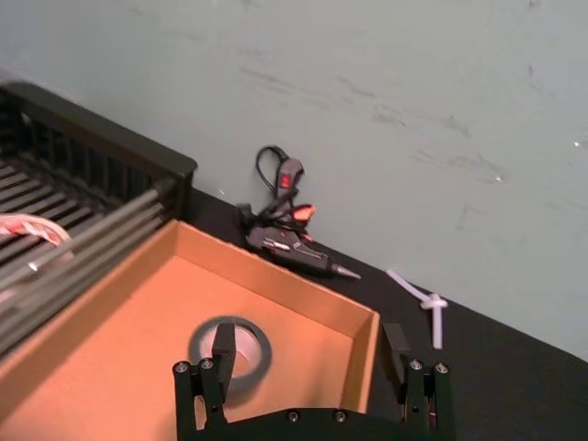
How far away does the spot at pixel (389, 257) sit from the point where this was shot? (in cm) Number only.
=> 41.2
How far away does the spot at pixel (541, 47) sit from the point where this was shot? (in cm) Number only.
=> 27.4
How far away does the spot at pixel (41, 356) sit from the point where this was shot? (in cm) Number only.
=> 21.7
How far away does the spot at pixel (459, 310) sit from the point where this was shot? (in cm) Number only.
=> 40.6
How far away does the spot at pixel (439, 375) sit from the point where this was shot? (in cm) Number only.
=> 15.1
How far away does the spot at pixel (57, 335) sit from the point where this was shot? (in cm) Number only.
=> 22.4
